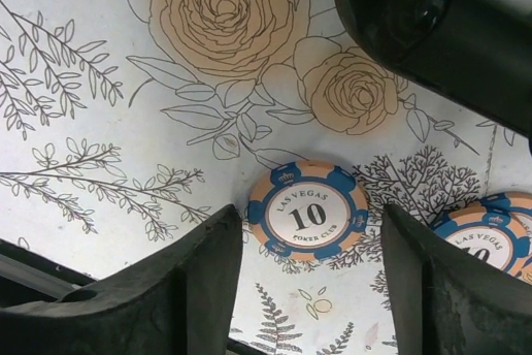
distance from fingertips to the poker chip located at (307, 199) - 0.3 inches.
